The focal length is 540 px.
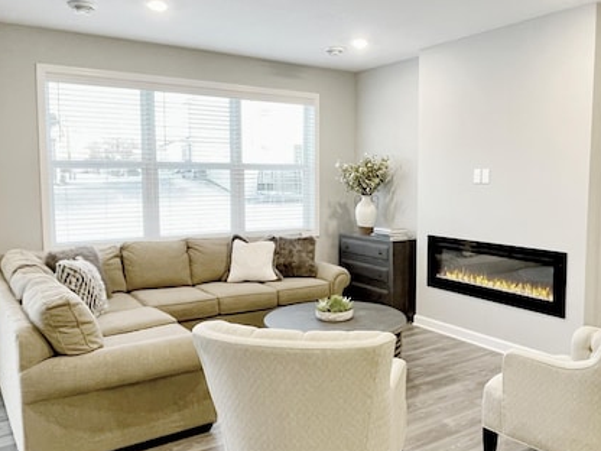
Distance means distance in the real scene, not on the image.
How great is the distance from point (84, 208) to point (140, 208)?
48 centimetres

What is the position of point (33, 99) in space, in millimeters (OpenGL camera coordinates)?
(-2170, 1040, -4672)

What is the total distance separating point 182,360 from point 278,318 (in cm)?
81

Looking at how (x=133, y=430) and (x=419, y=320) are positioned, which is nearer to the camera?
(x=133, y=430)

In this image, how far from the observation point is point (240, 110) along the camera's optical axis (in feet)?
18.6

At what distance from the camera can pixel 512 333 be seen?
4313mm

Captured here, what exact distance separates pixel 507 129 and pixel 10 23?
13.3 feet

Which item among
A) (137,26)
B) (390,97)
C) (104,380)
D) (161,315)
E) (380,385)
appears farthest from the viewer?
(390,97)

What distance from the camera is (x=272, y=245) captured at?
5.16m

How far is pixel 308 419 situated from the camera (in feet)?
6.01

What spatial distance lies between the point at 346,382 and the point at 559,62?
3.18 meters

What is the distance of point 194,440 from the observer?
10.2ft

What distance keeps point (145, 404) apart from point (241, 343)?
1419mm

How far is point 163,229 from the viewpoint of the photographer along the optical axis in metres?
5.34

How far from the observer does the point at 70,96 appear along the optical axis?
485 cm

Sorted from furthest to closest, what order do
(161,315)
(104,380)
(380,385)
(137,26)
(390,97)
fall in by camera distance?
(390,97), (137,26), (161,315), (104,380), (380,385)

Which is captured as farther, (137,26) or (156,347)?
(137,26)

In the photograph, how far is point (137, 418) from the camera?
2941 mm

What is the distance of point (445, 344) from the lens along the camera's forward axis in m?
4.63

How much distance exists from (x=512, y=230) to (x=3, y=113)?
419 cm

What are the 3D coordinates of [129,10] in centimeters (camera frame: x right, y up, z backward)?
(-124, 157, -408)

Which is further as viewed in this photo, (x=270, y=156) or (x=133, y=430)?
(x=270, y=156)

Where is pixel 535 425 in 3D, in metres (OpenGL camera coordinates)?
(1.06, -0.90, -2.36)
